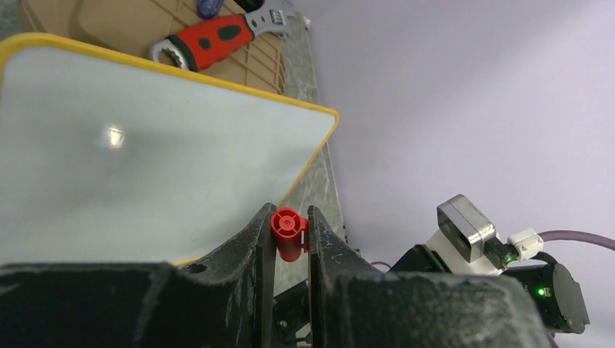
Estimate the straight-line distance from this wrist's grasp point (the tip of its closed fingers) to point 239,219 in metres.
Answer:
0.33

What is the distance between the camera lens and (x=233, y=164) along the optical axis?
35.8cm

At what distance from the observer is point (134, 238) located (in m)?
0.34

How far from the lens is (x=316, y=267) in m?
0.08

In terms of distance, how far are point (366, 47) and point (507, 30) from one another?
1.090 ft

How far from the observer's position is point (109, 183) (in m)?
0.27

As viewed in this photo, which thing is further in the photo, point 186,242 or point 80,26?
point 186,242

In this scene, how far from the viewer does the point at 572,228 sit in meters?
0.62

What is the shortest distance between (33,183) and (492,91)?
0.80 m

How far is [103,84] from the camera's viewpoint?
20.8 cm

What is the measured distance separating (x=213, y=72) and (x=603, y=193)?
29.03 inches

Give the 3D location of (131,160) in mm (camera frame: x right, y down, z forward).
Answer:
(-150, -13, 266)

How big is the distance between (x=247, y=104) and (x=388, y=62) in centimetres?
63.5

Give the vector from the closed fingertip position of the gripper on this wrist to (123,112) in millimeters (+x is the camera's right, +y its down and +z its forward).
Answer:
(-130, -65, 82)

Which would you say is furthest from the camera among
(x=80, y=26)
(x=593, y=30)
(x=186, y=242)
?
(x=593, y=30)

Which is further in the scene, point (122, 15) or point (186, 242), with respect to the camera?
point (186, 242)

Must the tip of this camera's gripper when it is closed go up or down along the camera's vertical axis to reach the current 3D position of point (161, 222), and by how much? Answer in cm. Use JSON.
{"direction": "down", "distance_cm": 3.5}

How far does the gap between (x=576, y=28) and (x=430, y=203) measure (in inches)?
17.92

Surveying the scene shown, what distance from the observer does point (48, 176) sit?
230mm

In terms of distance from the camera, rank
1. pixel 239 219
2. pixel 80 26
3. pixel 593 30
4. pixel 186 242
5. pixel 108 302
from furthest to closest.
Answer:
pixel 593 30
pixel 239 219
pixel 186 242
pixel 80 26
pixel 108 302

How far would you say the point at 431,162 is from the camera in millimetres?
779

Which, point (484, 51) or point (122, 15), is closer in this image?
point (122, 15)

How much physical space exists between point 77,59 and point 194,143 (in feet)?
0.39

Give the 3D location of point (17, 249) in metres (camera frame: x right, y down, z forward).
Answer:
(-0.240, 0.061, 0.257)

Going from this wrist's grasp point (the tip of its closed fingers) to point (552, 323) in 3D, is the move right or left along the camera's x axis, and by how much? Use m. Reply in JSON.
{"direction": "right", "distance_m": 0.207}

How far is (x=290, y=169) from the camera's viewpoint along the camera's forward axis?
448 mm

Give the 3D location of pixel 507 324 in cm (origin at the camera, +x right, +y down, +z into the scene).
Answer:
(2.0, 1.5, 3.0)
